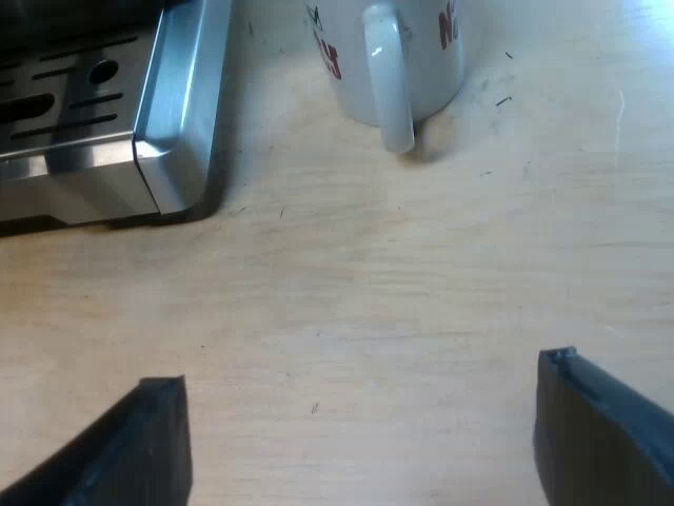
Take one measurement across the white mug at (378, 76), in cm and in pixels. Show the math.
True span ≈ 7.5 cm
Edges: (331, 76), (461, 76)
Span in pixels = 461 - 331 = 130 px
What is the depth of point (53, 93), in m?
0.38
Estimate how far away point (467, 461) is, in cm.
26.9
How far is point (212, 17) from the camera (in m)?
0.40
